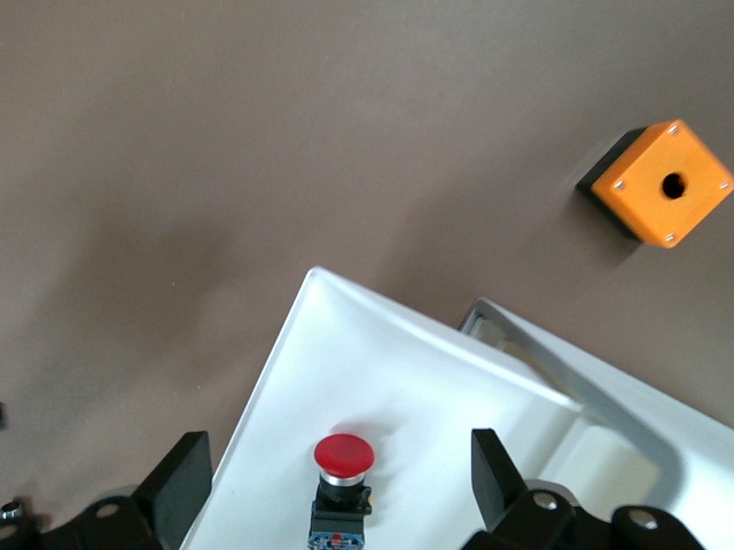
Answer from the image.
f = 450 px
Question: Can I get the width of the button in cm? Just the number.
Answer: 3.8

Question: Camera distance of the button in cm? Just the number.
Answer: 27.0

